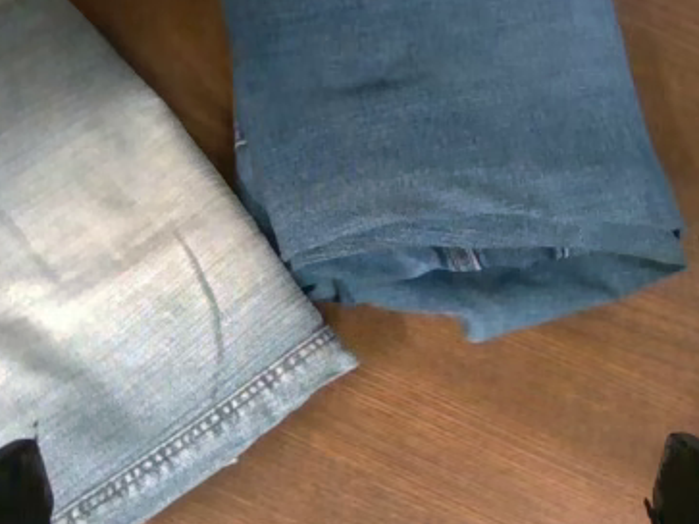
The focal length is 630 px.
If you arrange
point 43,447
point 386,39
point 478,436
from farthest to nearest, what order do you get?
1. point 478,436
2. point 386,39
3. point 43,447

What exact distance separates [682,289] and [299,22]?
23.0 centimetres

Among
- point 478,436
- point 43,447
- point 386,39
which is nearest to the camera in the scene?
point 43,447

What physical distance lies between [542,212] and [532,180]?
1.4 centimetres

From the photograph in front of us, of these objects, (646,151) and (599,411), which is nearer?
(646,151)

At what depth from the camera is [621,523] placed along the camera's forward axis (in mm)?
295

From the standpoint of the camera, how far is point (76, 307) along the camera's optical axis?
10.59 inches

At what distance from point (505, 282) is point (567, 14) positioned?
0.127 metres

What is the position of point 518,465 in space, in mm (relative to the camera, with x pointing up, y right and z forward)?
(-97, 81, 299)

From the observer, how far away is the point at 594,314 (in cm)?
31.1

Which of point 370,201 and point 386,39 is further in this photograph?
point 386,39

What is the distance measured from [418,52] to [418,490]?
20.1 centimetres

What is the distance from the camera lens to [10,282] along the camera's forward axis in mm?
269

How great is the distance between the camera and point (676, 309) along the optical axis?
31.2cm

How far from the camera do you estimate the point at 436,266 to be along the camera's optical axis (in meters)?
0.285

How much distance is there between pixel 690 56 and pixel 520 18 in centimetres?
12.3

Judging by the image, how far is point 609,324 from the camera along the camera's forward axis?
0.311m

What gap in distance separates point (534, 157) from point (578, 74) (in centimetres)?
4.9

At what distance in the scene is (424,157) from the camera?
260 mm

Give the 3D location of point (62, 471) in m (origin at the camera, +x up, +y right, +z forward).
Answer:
(-0.081, -0.112, 0.245)

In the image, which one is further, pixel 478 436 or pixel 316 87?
pixel 478 436

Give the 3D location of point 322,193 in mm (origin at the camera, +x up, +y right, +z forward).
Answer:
(28, -11, 259)

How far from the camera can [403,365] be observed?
1.005 ft
